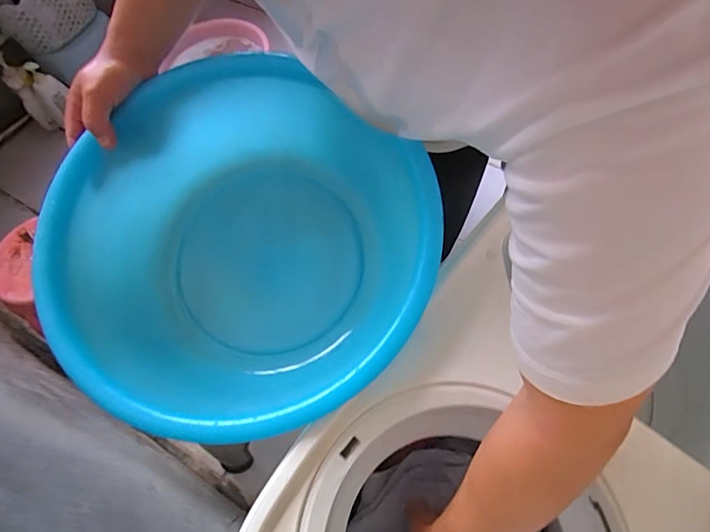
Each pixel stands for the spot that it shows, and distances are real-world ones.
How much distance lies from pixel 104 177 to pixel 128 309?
0.468 ft

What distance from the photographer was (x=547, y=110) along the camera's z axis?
179 millimetres

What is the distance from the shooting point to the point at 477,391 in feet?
1.30

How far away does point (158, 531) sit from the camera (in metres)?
0.68

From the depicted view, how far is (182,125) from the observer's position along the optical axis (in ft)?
1.76

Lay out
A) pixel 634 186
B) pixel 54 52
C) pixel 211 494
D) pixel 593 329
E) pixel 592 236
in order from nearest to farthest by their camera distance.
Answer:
1. pixel 634 186
2. pixel 592 236
3. pixel 593 329
4. pixel 211 494
5. pixel 54 52

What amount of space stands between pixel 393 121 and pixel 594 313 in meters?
0.19

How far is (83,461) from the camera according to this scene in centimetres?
73.5

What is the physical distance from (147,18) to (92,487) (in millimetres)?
619

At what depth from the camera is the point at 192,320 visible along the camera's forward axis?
54.0 cm

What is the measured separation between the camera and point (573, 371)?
253 millimetres

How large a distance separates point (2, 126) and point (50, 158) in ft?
0.49

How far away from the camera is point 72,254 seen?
0.47 metres

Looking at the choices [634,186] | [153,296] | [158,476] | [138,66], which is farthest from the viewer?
[158,476]

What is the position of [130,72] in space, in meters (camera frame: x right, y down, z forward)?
(-0.220, -0.190, 0.453)

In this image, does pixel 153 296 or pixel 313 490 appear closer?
pixel 313 490

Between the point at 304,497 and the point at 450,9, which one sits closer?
the point at 450,9

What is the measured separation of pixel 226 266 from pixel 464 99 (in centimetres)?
42.0

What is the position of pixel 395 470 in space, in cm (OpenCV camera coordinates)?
(4.9, 24.3, 54.5)

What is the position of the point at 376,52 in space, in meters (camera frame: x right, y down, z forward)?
(0.013, -0.129, 0.271)

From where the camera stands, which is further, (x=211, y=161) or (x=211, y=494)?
(x=211, y=494)

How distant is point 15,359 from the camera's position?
104.7 cm

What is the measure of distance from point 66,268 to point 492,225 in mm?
426
